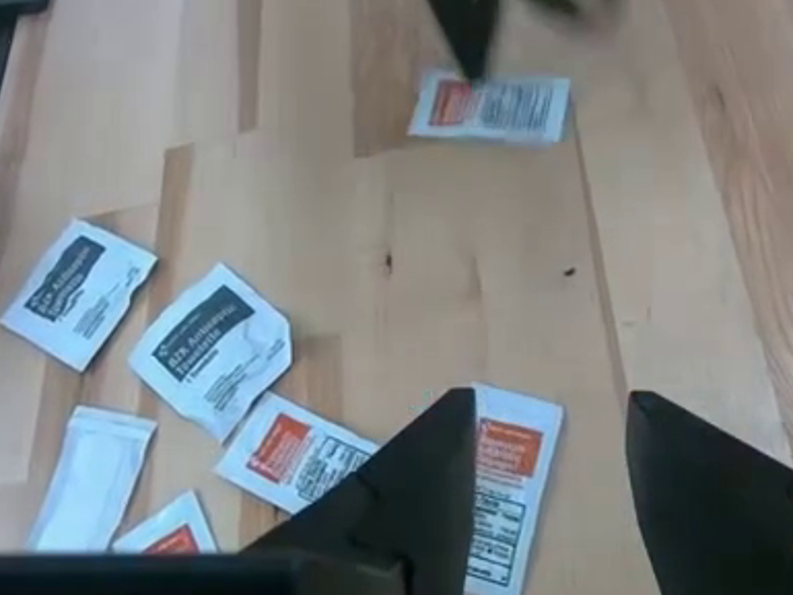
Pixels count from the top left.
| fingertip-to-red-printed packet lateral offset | left by 0.7 cm |
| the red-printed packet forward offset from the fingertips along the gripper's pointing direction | 8.3 cm |
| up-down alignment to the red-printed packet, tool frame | down by 6.8 cm |
